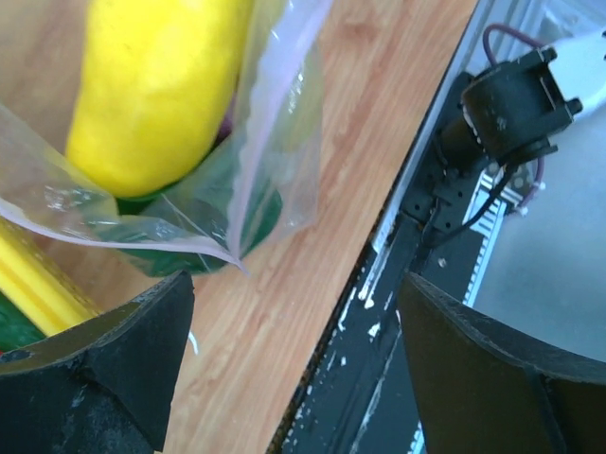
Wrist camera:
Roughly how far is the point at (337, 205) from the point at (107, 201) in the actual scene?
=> ~300 millimetres
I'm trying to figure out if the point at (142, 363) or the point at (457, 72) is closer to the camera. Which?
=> the point at (142, 363)
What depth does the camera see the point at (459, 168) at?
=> ~454 millimetres
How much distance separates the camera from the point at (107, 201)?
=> ~153 millimetres
